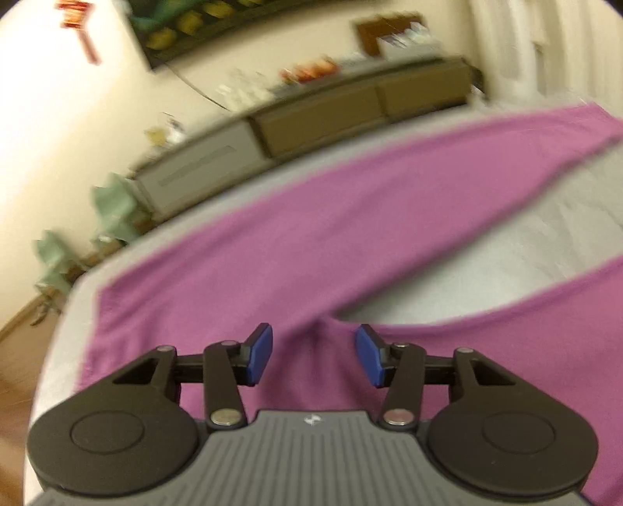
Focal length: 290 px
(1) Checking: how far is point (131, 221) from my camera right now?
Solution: Approx. 1365 mm
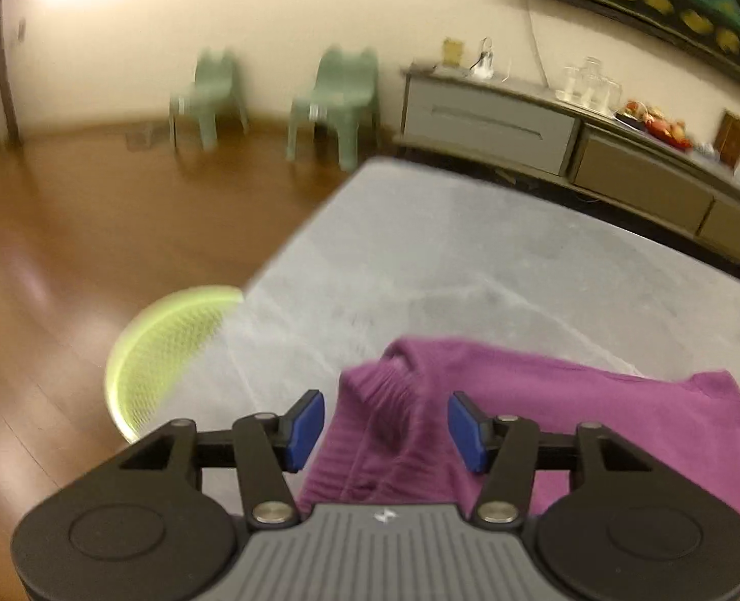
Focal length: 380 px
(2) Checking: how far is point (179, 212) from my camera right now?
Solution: Approx. 1255 mm
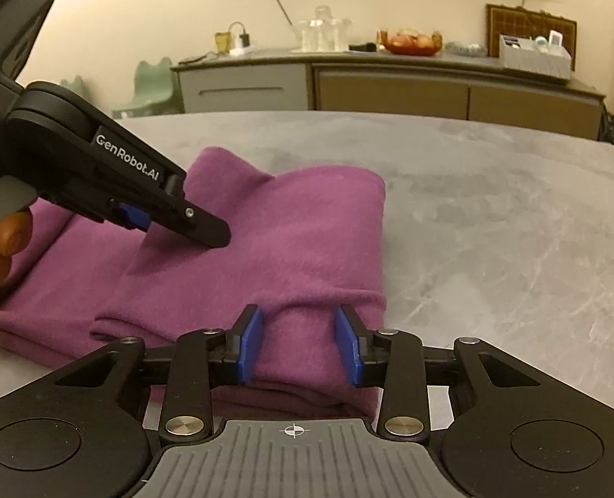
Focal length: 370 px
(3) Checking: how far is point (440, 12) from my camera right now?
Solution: Approx. 1326 mm
